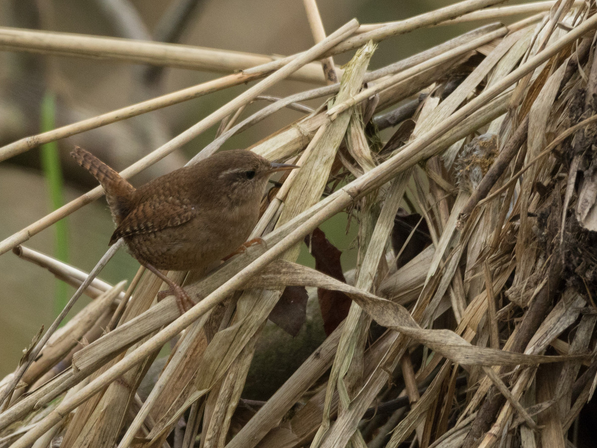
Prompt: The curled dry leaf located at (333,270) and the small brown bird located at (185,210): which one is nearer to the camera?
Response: The curled dry leaf

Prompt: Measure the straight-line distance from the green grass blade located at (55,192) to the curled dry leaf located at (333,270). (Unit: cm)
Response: 14.6 cm

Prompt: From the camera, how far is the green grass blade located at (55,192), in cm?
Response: 48.5 cm

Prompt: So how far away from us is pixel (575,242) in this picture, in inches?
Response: 13.0 in

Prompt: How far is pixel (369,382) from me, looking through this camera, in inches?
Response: 13.8 in

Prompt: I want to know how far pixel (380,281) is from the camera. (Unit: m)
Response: 0.381 m

